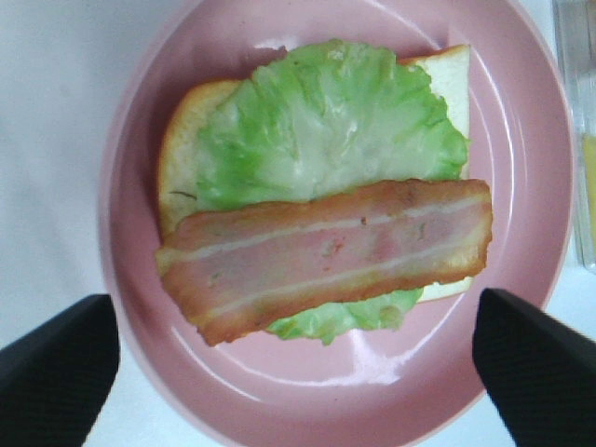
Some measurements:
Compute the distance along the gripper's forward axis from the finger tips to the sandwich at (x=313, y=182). 5.7 cm
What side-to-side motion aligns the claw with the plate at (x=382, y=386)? right: 4.2 cm
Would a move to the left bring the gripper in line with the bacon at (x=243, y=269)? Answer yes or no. yes
